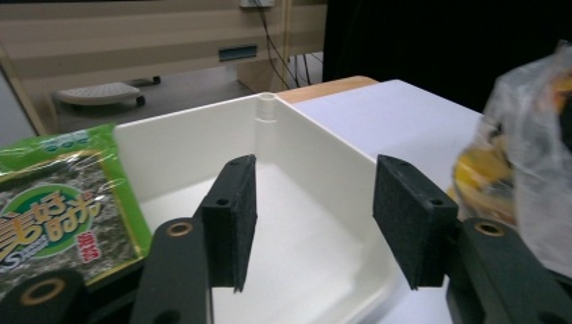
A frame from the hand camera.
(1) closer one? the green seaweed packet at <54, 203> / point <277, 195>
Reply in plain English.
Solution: That would be the green seaweed packet at <54, 203>.
